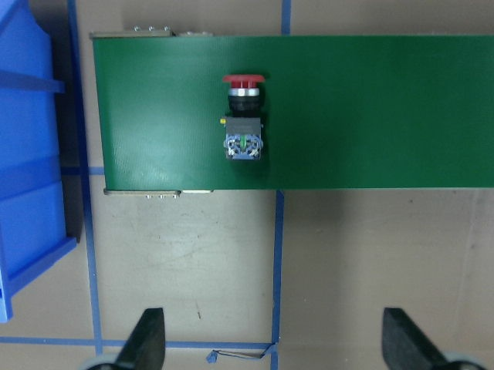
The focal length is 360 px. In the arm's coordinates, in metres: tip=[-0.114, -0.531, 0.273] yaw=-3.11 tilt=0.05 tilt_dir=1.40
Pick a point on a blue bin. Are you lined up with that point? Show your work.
Blue bin: at (35, 240)
Going straight down, the gripper lands at: (262, 195)
Error right in the picture ≈ -0.246 m
Error up in the picture ≈ -0.031 m
Picture right, in the arm's axes = (cos(yaw), sin(yaw)) = (cos(-3.11), sin(-3.11)) = (-1.000, -0.032)
Picture up, in the arm's axes = (-sin(yaw), cos(yaw)) = (0.032, -1.000)
Move = error right · picture right + error up · picture up = -0.246 · (-1.000, -0.032) + (-0.031) · (0.032, -1.000) = (0.245, 0.039) m
Goal = tip + move = (-0.114, -0.531) + (0.245, 0.039) = (0.131, -0.492) m
Distance to move = √(0.245² + 0.039²) = 0.248 m
Lined up (within 0.02 m)? 0.248 ≥ 0.02, so no
